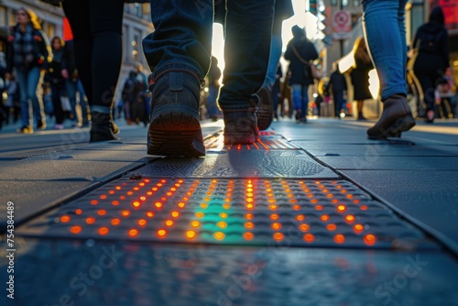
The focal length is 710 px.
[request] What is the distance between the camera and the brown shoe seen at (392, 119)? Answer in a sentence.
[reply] The brown shoe seen at (392, 119) sits about 2.86 metres away.
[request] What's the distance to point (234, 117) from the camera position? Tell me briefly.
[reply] Approximately 2.74 metres.
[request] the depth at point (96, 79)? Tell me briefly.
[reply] About 3.03 metres from the camera.
